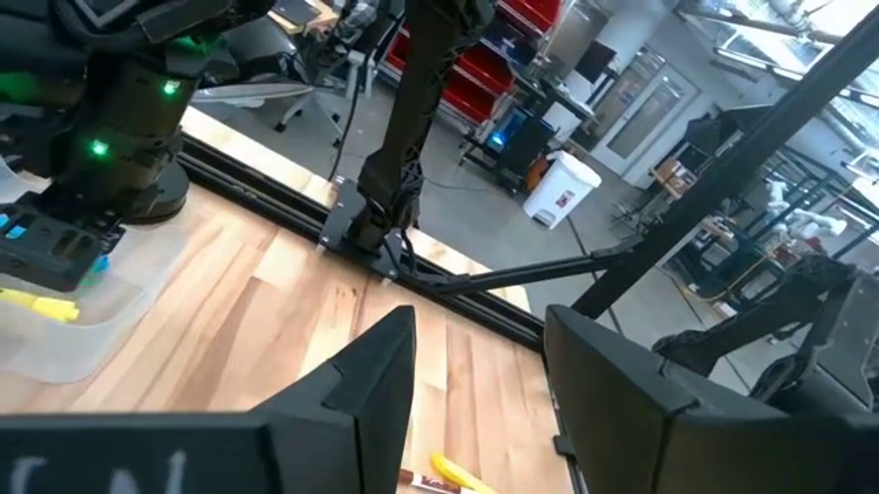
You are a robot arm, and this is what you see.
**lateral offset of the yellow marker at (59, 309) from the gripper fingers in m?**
Left: 0.327m

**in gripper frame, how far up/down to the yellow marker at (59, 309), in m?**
Down: 0.114m

